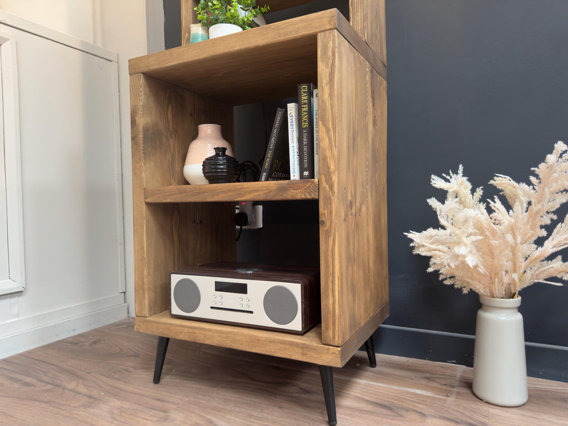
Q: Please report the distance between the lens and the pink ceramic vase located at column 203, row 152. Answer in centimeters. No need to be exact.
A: 136
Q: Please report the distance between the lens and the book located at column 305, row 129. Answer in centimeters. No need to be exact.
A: 115
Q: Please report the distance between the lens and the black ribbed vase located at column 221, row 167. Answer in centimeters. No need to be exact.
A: 128
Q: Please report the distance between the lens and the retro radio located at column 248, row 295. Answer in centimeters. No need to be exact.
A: 118
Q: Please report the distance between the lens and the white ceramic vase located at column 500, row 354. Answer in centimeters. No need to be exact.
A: 112
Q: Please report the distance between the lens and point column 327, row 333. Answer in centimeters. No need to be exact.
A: 106
